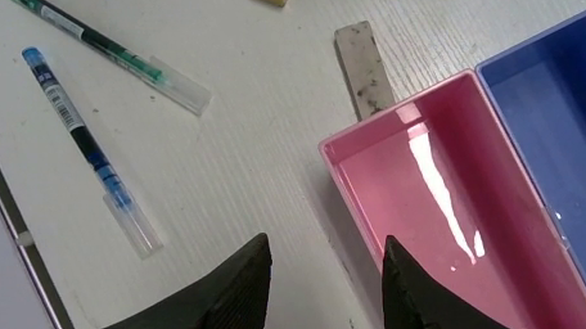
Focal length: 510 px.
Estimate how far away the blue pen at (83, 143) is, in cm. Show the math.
True size ~ 14.2 cm
Endpoints: (24, 50), (152, 252)
Apparent size = sqrt((152 - 24)**2 + (252 - 50)**2) = 239 px
Distance = focal length * true size / apparent size = 510 * 14.2 / 239 = 30.3 cm
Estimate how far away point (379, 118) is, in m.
0.22
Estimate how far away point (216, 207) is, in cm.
28.9
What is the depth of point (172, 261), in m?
0.29
